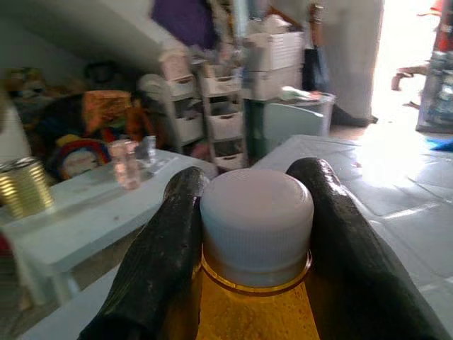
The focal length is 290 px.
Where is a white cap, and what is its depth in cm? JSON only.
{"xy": [257, 216], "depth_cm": 6.4}
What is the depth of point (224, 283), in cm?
7.1
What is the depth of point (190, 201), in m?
0.069
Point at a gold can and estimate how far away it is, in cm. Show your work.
Position in the image: (28, 187)
Edges: (15, 160), (30, 215)
Apparent span = √((30 − 15)² + (215 − 160)²) = 57 px
Real span ≈ 20.0 cm
Depth = focal length × real span / apparent span = 290 × 20.0 / 57 = 101.8 cm
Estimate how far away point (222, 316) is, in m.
0.072
